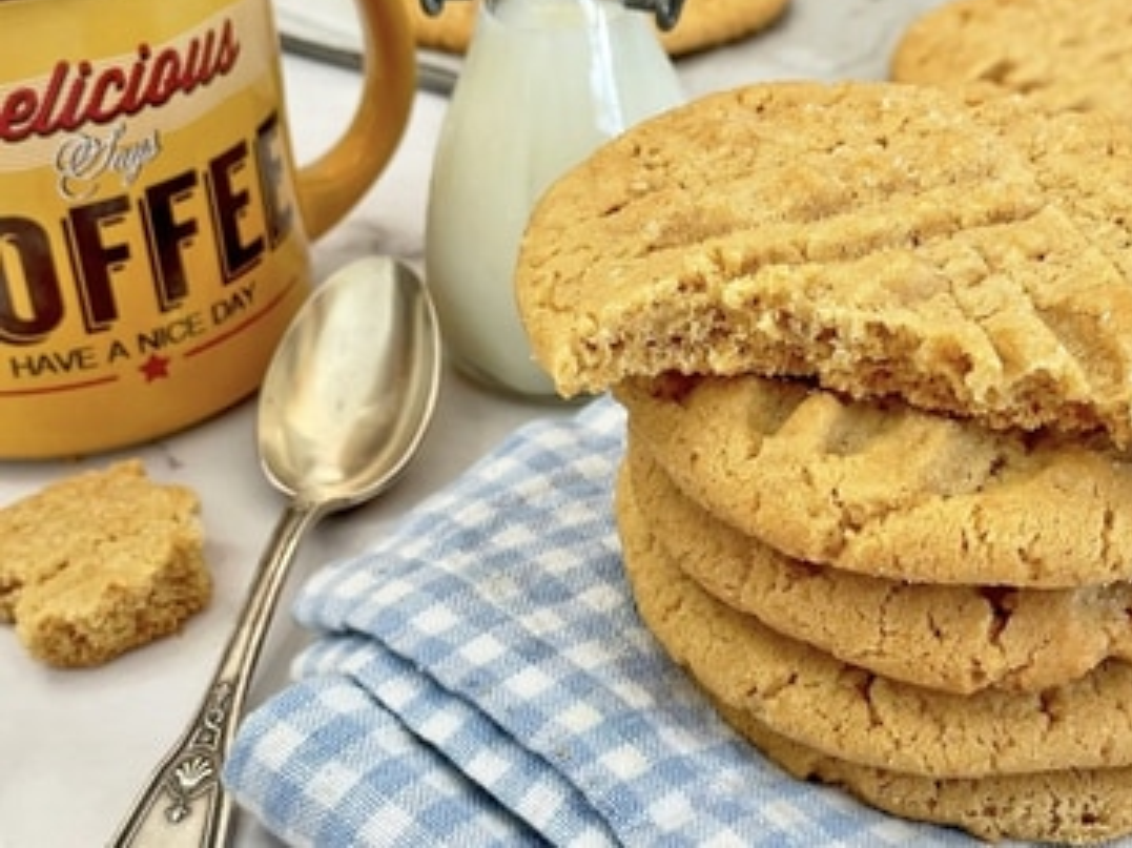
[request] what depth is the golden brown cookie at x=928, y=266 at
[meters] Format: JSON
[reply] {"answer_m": 0.330}
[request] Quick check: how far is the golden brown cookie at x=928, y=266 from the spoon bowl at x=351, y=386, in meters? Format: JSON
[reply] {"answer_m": 0.115}
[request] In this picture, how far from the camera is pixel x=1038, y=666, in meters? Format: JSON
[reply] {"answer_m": 0.323}
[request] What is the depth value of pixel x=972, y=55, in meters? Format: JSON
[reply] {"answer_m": 0.520}
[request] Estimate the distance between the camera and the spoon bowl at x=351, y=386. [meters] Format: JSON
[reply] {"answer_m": 0.412}
